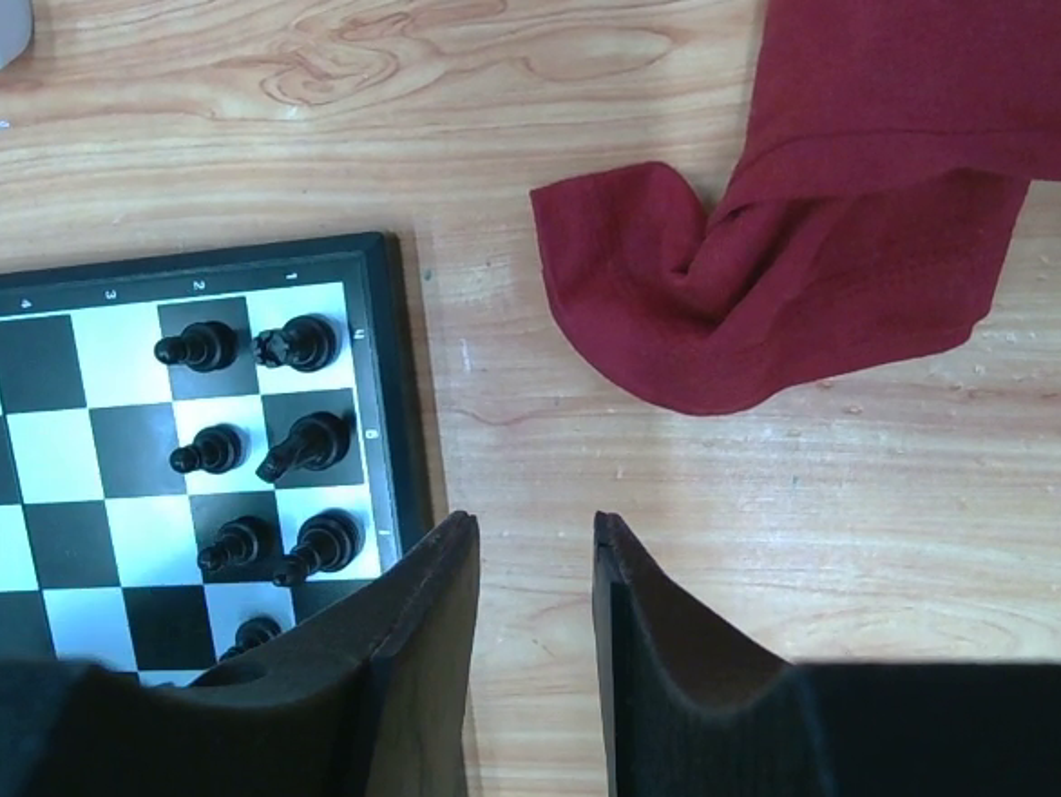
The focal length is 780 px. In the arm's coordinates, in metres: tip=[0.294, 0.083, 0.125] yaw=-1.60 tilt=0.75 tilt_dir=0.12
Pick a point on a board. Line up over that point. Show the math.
Board: pixel (9, 529)
Where the gripper would land: (593, 448)
Error right in the picture ~ -0.205 m
Error up in the picture ~ -0.031 m
Picture right, in the arm's axes = (cos(yaw), sin(yaw)) = (cos(-1.60), sin(-1.60)) = (-0.029, -1.000)
Picture up, in the arm's axes = (-sin(yaw), cos(yaw)) = (1.000, -0.029)
Move = error right * picture right + error up * picture up = -0.205 * (-0.029, -1.000) + (-0.031) * (1.000, -0.029) = (-0.025, 0.206) m
New position = tip + move = (0.294, 0.083) + (-0.025, 0.206) = (0.269, 0.289) m
Length of the move = sqrt((-0.025)**2 + 0.206**2) = 0.208 m
Lined up before moving (within 0.02 m)? 0.208 >= 0.02, so no
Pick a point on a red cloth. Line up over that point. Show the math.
Red cloth: pixel (931, 100)
Where the gripper would land: (593, 448)
Error right in the picture ~ 0.082 m
Error up in the picture ~ 0.089 m
Picture right, in the arm's axes = (cos(yaw), sin(yaw)) = (cos(-1.60), sin(-1.60)) = (-0.029, -1.000)
Picture up, in the arm's axes = (-sin(yaw), cos(yaw)) = (1.000, -0.029)
Move = error right * picture right + error up * picture up = 0.082 * (-0.029, -1.000) + 0.089 * (1.000, -0.029) = (0.087, -0.085) m
New position = tip + move = (0.294, 0.083) + (0.087, -0.085) = (0.381, -0.002) m
Length of the move = sqrt(0.087**2 + (-0.085)**2) = 0.122 m
Lined up before moving (within 0.02 m)? 0.122 >= 0.02, so no
